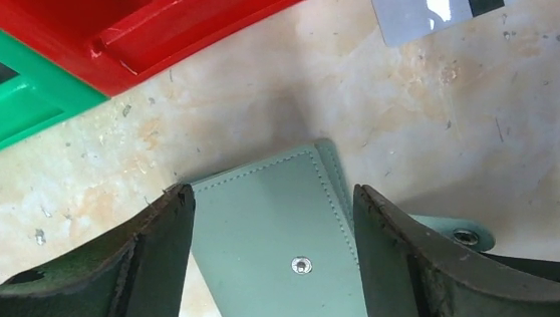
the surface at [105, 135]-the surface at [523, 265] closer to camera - The surface at [523, 265].
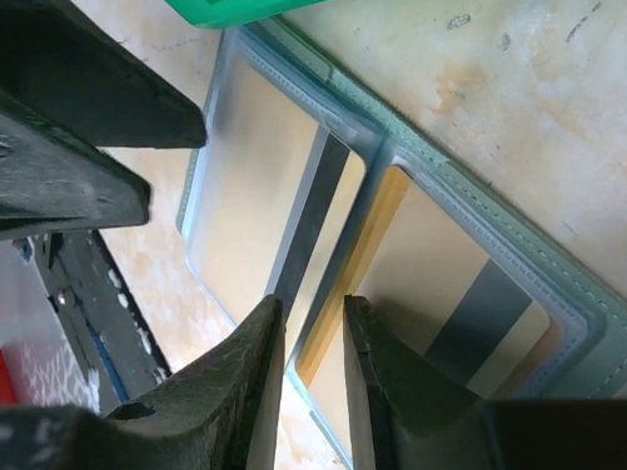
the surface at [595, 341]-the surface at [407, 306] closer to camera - The surface at [595, 341].
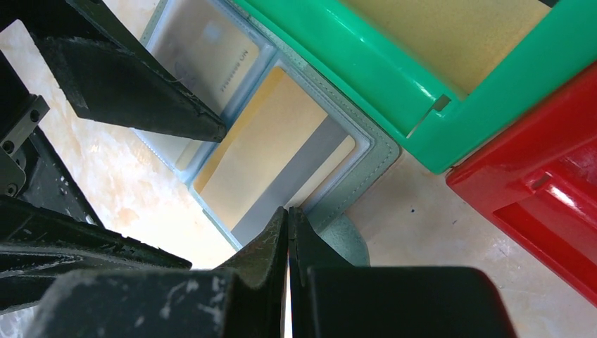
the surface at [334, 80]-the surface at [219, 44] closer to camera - The surface at [334, 80].
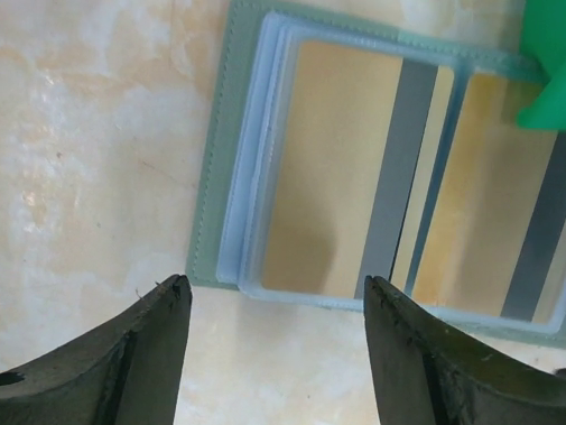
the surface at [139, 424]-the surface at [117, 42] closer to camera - The surface at [139, 424].
